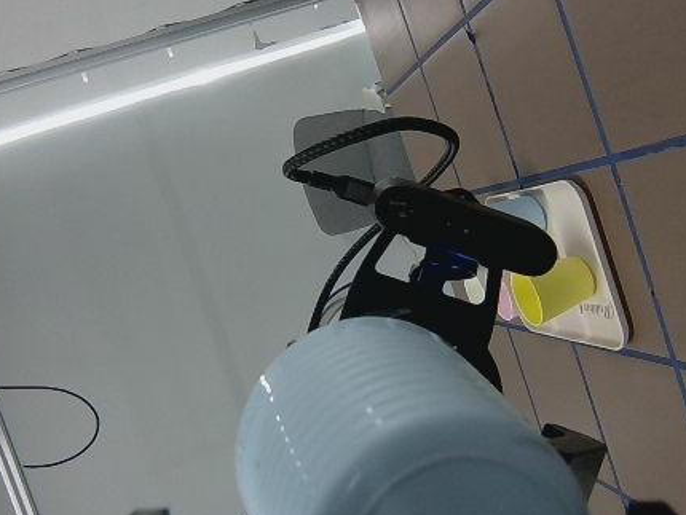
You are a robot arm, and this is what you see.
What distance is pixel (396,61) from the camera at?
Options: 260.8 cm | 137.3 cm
137.3 cm

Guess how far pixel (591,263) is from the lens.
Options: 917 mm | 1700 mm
917 mm

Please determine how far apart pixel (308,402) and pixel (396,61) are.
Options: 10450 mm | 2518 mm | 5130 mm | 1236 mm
1236 mm

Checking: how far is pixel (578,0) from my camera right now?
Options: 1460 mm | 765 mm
765 mm

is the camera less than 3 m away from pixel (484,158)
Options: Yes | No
Yes

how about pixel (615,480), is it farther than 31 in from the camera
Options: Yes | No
Yes

